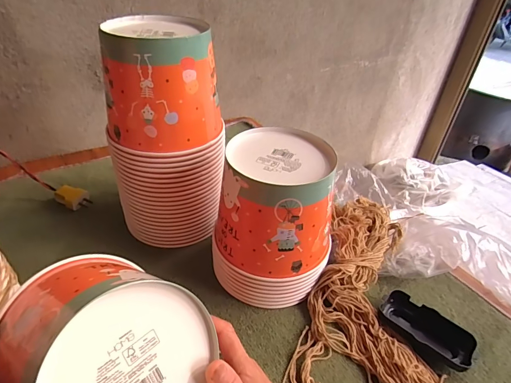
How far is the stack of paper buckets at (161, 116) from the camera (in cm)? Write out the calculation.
Edge pixels: (156, 14), (174, 247)
Actual size ~ 33.5 cm
Size in the image = sqrt((174 - 156)**2 + (247 - 14)**2) = 234 px
Focal length ~ 340 px
Distance = focal length * actual size / size in the image = 340 * 33.5 / 234 = 48.7 cm
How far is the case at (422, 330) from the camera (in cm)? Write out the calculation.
Edge pixels: (381, 305), (471, 365)
Actual size ~ 13.5 cm
Size in the image = sqrt((471 - 381)**2 + (365 - 305)**2) = 108 px
Distance = focal length * actual size / size in the image = 340 * 13.5 / 108 = 42.5 cm
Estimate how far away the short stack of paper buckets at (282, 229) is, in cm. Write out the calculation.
Edge pixels: (287, 128), (262, 307)
Actual size ~ 24.0 cm
Size in the image = sqrt((287 - 262)**2 + (307 - 128)**2) = 181 px
Distance = focal length * actual size / size in the image = 340 * 24.0 / 181 = 45.1 cm
